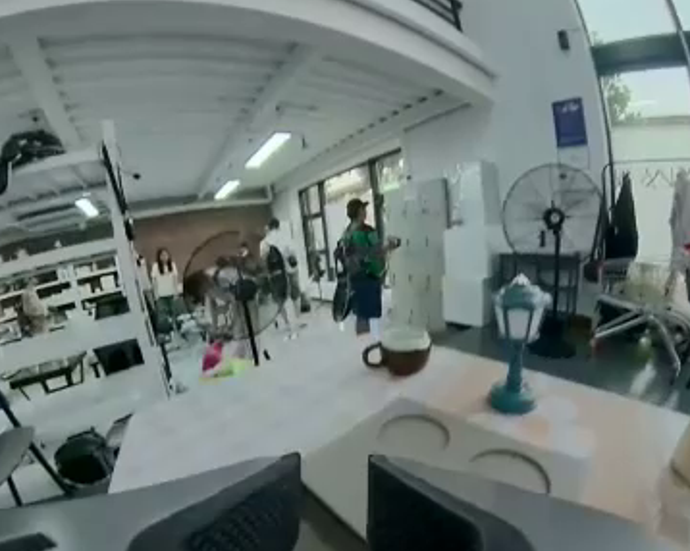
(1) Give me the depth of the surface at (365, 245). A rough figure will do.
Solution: 292 centimetres
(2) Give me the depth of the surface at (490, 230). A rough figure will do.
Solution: 276 centimetres
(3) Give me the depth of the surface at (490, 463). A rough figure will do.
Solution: 22 centimetres
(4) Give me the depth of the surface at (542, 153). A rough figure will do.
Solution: 253 centimetres
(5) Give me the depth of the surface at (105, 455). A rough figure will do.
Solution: 120 centimetres
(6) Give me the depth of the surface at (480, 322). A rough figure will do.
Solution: 280 centimetres
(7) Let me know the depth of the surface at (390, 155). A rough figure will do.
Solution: 447 centimetres
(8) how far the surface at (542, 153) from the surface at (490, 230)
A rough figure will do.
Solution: 95 centimetres
